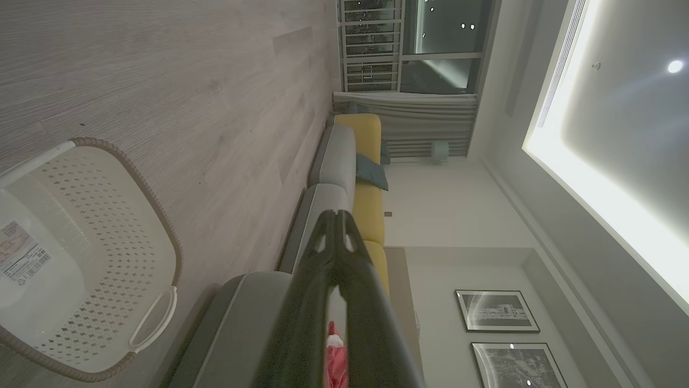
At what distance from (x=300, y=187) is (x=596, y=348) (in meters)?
2.826

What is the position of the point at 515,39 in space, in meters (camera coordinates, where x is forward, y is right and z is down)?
(3.602, 2.456, -2.054)

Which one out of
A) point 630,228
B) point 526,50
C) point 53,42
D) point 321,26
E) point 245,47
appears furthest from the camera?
point 526,50

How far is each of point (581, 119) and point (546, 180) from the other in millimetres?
797

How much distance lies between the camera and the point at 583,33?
109.45 inches

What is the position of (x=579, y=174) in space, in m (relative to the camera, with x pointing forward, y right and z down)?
(2.861, 2.685, -0.121)

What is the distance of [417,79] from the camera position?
436.7 centimetres

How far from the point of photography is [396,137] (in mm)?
4423

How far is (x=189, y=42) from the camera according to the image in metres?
0.745

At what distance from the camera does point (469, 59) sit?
4.212m

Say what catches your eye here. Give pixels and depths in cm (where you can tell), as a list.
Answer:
- seat [236,324]: 68.3 cm
- clothing [336,360]
- basket [81,259]: 43.6 cm

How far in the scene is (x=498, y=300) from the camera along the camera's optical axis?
2.744 meters

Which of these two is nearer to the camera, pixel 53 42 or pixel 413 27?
pixel 53 42

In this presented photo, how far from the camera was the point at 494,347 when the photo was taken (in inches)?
93.15

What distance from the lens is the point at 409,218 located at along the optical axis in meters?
3.302

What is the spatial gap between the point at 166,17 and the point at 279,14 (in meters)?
1.084

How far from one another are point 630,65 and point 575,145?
3.078 feet

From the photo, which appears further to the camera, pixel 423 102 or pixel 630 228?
pixel 423 102
